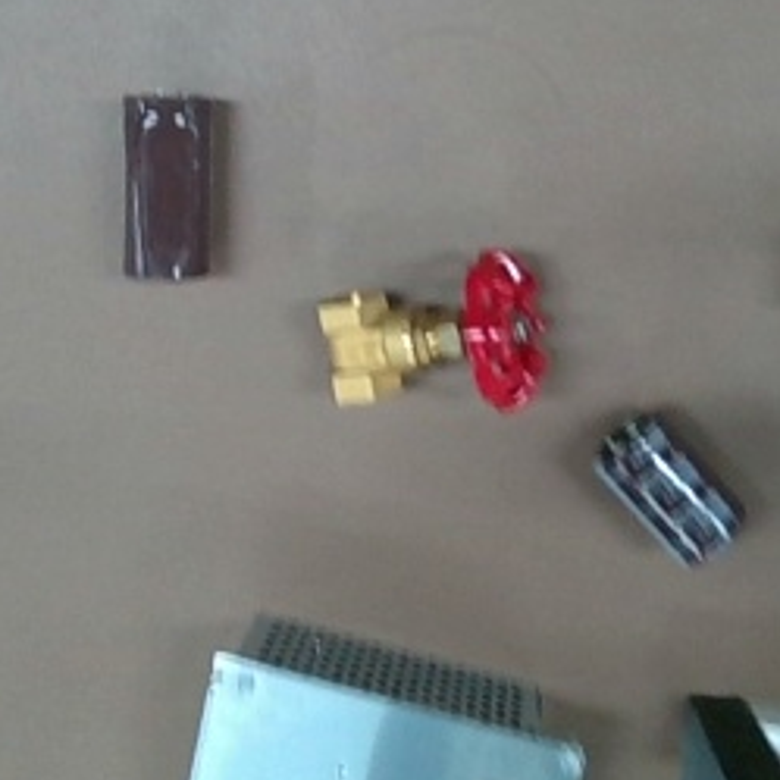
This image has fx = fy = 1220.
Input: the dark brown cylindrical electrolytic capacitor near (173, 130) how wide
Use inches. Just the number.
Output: 1.1
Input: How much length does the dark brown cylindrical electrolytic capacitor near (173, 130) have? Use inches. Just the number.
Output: 2.4
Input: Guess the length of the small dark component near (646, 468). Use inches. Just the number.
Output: 2.0
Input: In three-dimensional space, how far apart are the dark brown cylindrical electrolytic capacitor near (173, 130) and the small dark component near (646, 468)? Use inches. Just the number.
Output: 7.5
